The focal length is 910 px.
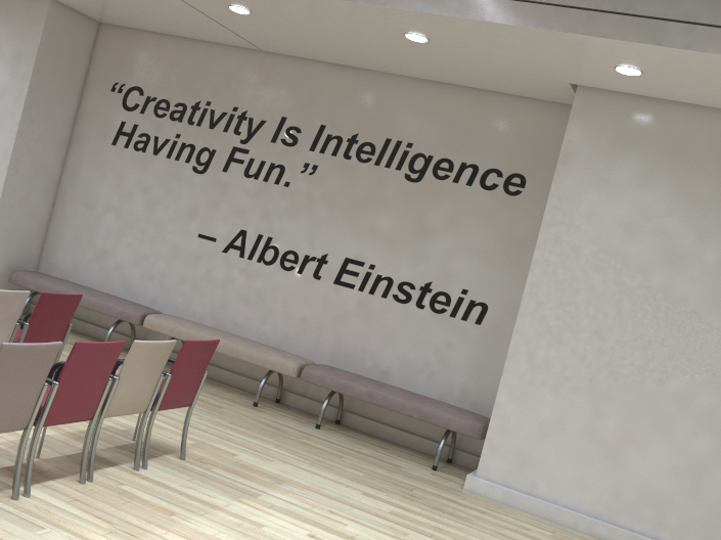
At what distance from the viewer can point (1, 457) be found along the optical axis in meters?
5.42

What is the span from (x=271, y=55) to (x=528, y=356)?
4.31 metres

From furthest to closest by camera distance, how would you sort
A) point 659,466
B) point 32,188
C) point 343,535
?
point 32,188, point 659,466, point 343,535

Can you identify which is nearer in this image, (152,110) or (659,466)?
(659,466)

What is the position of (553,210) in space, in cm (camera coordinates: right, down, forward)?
(161, -50, 759)

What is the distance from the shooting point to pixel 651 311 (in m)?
7.26

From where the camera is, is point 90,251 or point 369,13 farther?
point 90,251

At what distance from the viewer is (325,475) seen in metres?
6.97

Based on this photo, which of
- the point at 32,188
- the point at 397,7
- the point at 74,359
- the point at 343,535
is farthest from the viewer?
the point at 32,188

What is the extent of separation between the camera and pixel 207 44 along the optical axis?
390 inches

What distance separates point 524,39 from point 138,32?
5.36 m

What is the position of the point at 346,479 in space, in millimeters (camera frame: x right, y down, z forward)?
(-112, 1606, 7013)

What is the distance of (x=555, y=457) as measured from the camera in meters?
7.46

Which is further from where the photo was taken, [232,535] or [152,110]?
[152,110]

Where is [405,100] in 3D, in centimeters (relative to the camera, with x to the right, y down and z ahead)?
(45, -169, 903)

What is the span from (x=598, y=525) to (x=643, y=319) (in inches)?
65.3

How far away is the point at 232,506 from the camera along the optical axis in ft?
18.6

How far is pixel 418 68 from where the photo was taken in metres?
8.45

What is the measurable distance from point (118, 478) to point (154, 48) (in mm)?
5966

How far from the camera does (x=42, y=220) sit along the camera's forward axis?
1041 cm

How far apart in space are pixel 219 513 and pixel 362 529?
988mm

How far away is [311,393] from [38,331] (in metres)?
3.36

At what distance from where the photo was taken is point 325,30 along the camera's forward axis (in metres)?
7.84
